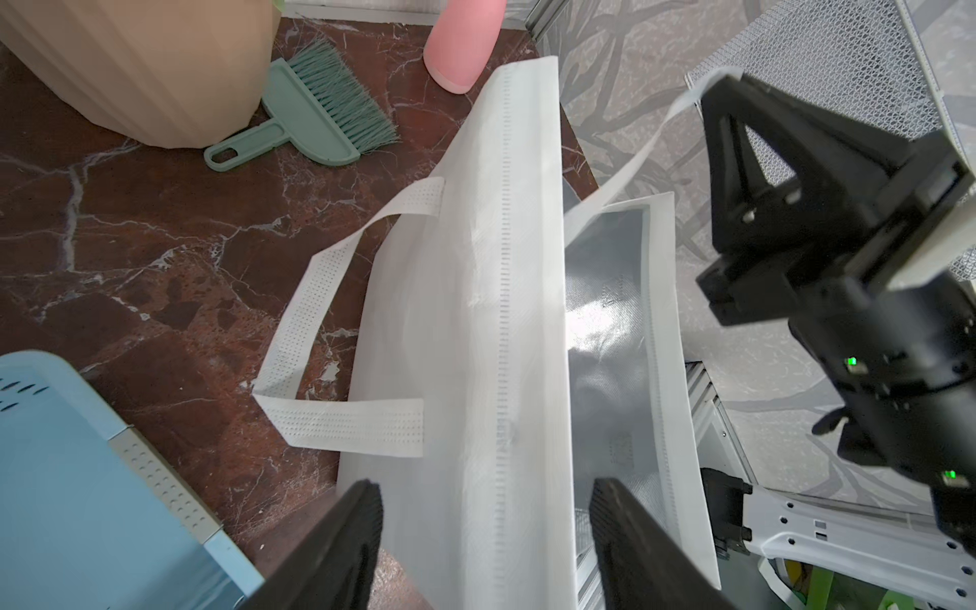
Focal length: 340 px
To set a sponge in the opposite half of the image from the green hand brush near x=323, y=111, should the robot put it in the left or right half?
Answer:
right
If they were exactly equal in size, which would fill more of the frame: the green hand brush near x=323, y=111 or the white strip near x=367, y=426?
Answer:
the white strip
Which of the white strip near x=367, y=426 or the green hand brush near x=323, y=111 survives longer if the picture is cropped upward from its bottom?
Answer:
the green hand brush
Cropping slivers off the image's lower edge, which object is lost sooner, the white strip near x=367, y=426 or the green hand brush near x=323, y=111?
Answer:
the white strip
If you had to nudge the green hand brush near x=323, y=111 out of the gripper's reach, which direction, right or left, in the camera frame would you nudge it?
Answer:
left
